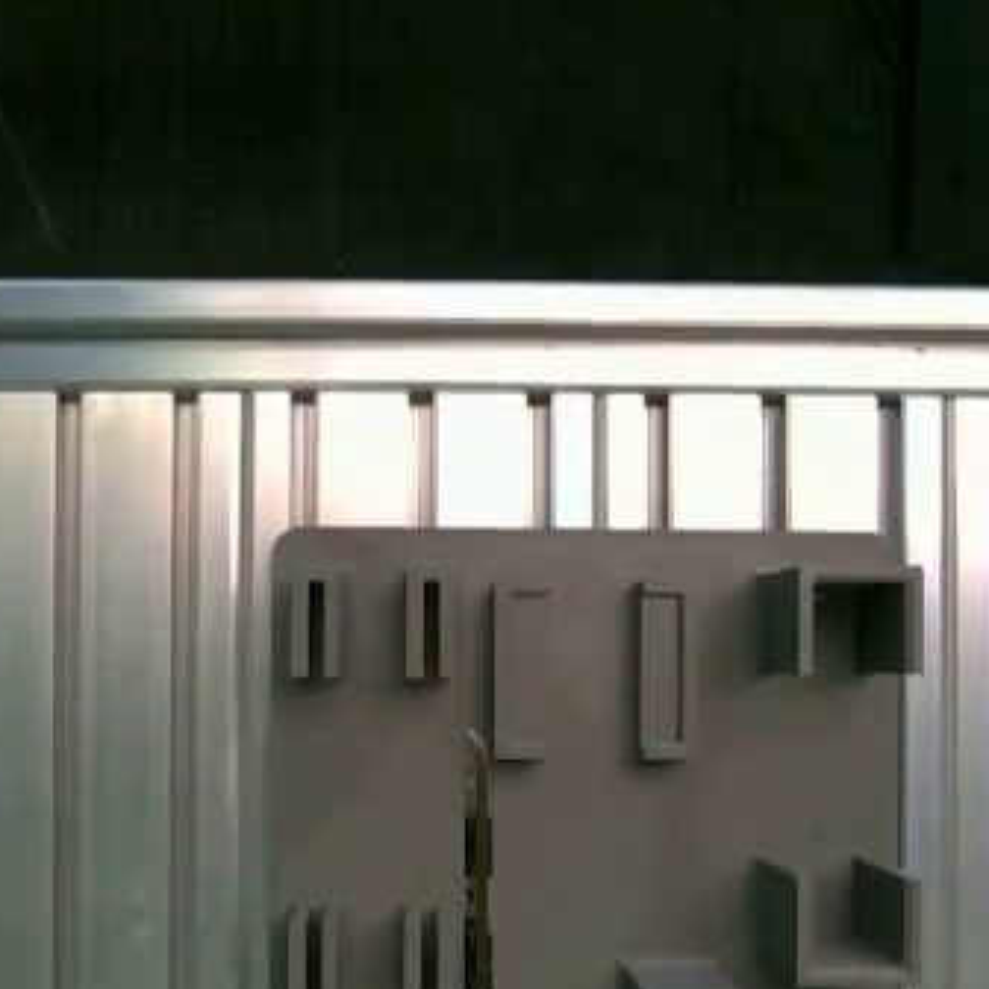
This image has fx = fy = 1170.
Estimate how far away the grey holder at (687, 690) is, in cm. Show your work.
Physical size ≈ 19.8 cm
Opposite edges: (273, 872), (906, 879)
Size in pixels = sqrt((906 - 273)^2 + (879 - 872)^2) = 633 px
Distance = focal length * physical size / size in pixels = 1170 * 19.8 / 633 = 36.6 cm
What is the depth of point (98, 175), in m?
1.191
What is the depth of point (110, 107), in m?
1.193
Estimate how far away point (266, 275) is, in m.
1.190
